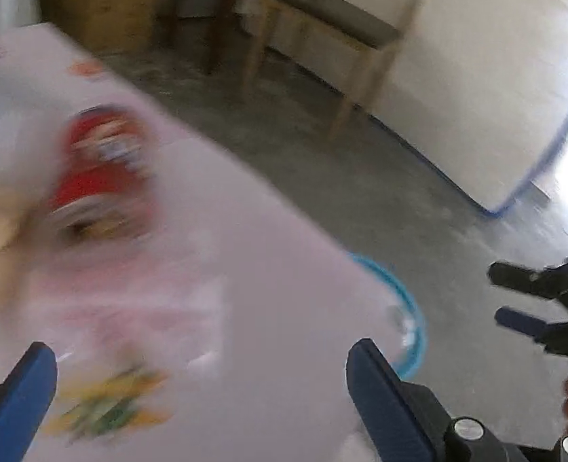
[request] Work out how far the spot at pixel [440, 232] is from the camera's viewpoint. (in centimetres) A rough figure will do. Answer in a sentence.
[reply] Along the camera's viewing axis, the spot at pixel [440, 232] is 128 cm out.
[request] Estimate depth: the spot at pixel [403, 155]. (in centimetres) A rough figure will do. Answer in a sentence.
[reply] The distance from the camera to the spot at pixel [403, 155] comes out to 153 cm.
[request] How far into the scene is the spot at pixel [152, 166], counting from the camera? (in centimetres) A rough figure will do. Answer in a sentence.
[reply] From where the picture was taken, the spot at pixel [152, 166] is about 32 cm away.
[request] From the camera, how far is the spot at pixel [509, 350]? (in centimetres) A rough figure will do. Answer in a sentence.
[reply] Measured from the camera, the spot at pixel [509, 350] is 104 cm away.
